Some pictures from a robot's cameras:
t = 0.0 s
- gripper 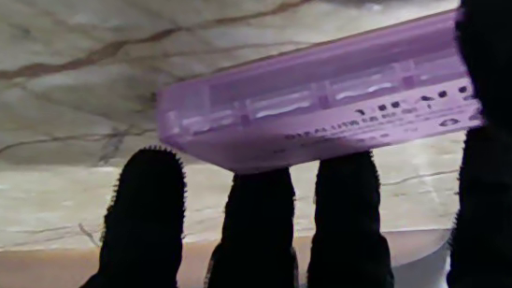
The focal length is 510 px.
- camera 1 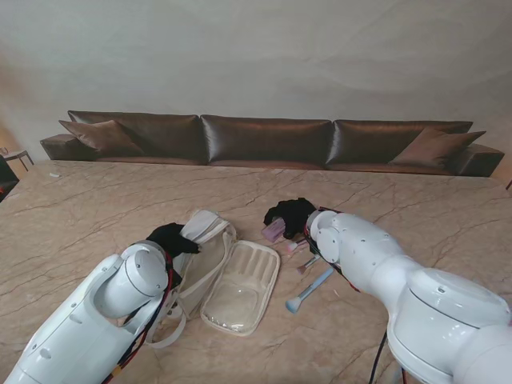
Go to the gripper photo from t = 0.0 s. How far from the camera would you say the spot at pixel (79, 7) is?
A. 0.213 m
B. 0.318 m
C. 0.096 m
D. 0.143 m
C
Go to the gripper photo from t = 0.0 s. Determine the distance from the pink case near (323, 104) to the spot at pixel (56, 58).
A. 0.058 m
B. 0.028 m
A
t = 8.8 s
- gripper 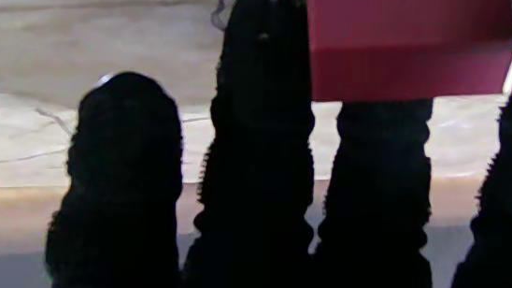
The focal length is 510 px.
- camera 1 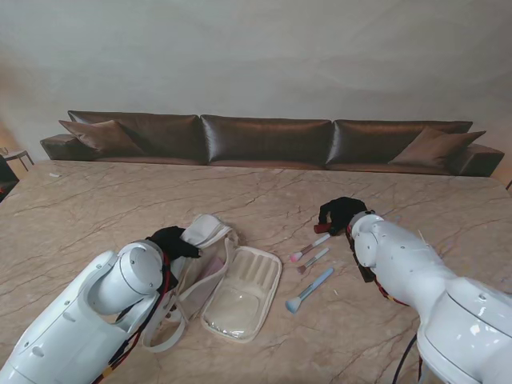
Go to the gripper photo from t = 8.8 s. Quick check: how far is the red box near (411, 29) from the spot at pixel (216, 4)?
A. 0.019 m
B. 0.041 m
B
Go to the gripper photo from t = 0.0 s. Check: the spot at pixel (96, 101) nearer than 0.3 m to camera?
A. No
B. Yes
B
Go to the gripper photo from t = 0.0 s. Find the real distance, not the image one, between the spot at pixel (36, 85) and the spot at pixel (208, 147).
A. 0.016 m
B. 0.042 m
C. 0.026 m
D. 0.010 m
B
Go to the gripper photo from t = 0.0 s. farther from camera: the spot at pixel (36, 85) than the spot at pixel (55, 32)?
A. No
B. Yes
B
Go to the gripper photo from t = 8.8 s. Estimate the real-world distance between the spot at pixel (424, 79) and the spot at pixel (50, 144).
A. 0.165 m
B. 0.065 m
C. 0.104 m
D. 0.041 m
A
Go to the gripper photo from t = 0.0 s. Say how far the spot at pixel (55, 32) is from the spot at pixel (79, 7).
0.011 m.
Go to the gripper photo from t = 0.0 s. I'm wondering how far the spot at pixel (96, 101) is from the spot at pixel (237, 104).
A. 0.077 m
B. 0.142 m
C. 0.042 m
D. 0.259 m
C
